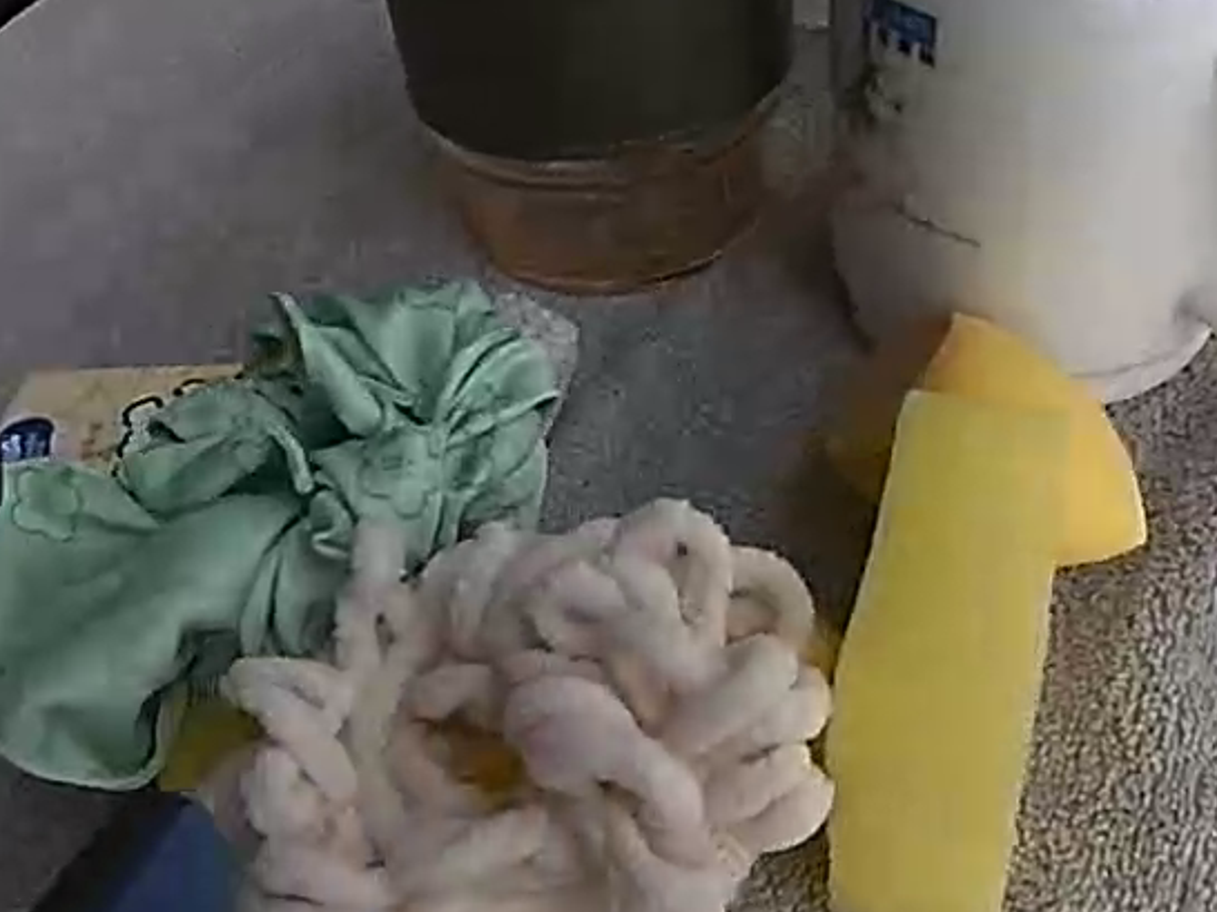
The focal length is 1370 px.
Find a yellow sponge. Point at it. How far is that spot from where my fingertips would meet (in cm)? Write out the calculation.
Where the fingertips would meet: pixel (800, 789), depth ≈ 12.9 cm
Yellow sponge: pixel (939, 672), depth ≈ 16.4 cm
Ahead = object depth − fingertip depth = 16.4 − 12.9 = 3.5 cm
Right of the fingertips ≈ 1.7 cm
Down from the fingertips ≈ -0.5 cm
Total distance = √(ahead² + right² + down²) = √(3.5² + 1.7² + (-0.5)²) = 3.9 cm
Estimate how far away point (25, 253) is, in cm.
33.0
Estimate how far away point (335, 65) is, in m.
0.388
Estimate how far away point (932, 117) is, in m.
0.234
